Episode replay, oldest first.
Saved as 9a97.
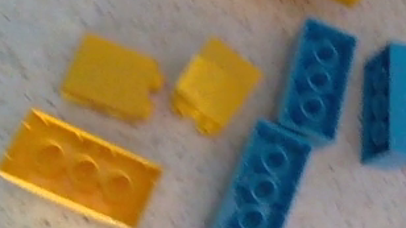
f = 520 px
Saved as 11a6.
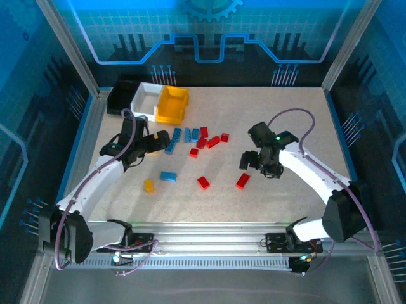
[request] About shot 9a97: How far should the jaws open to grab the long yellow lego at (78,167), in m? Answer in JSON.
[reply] {"answer_m": 0.033}
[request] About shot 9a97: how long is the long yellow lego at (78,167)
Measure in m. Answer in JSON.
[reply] {"answer_m": 0.063}
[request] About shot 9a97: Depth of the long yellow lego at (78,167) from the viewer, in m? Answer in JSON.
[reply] {"answer_m": 0.225}
